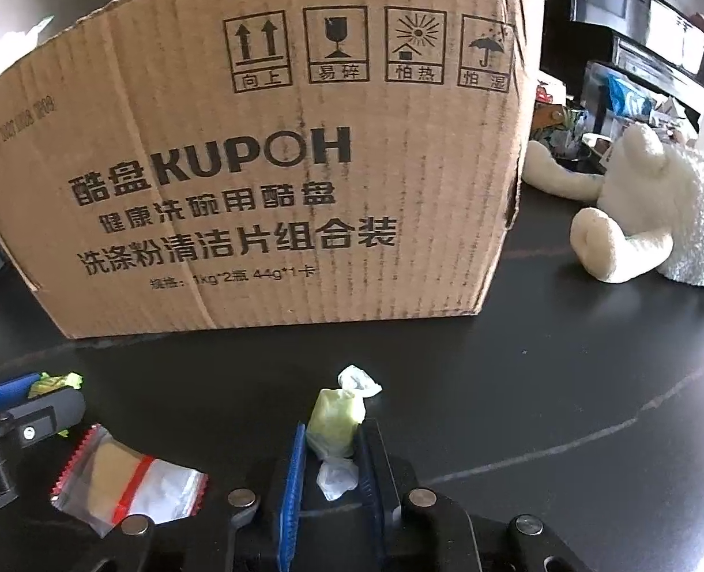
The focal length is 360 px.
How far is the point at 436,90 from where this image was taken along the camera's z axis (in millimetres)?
92

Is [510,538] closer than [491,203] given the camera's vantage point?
Yes

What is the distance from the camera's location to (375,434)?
0.341 feet

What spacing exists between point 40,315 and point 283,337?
191mm

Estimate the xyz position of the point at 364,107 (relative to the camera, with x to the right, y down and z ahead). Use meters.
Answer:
(0.004, -0.053, 0.096)

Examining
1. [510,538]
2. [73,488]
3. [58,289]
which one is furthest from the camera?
[58,289]

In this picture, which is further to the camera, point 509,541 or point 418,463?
point 418,463

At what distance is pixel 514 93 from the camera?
3.59 inches

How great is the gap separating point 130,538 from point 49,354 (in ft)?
0.57

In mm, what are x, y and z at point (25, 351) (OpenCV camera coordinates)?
(-214, 34, 157)

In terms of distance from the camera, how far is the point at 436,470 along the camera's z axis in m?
0.11

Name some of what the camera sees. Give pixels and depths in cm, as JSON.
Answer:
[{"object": "desk", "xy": [556, 399], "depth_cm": 13.3}, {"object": "candy", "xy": [334, 416], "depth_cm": 11.8}]

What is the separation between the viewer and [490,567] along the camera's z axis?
2.24 inches

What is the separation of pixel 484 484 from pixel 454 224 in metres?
0.10

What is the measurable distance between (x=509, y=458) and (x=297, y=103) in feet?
0.47

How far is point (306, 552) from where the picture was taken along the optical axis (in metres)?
0.09

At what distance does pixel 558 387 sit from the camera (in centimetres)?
13.7

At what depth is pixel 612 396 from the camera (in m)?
0.13
